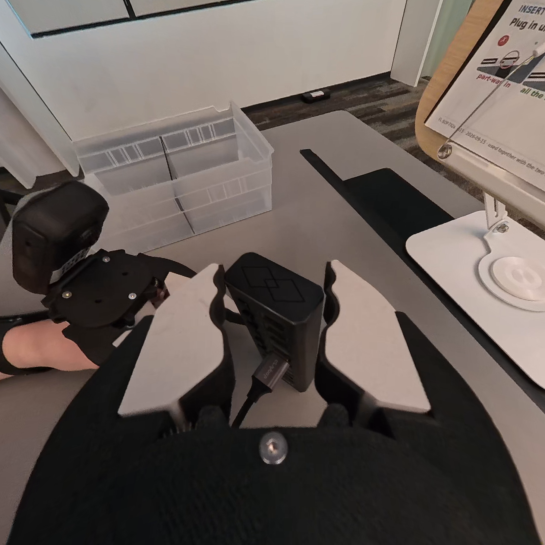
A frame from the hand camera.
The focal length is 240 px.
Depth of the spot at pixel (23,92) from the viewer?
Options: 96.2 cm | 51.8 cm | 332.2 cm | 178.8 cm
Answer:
178.8 cm
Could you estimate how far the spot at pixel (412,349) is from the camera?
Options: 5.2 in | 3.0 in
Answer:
3.0 in
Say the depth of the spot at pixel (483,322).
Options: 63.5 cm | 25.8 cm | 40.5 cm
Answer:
25.8 cm
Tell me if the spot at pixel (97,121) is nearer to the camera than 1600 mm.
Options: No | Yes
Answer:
No
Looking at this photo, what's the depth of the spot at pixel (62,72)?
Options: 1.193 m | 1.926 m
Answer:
1.926 m
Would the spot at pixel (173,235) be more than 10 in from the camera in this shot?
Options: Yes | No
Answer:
Yes
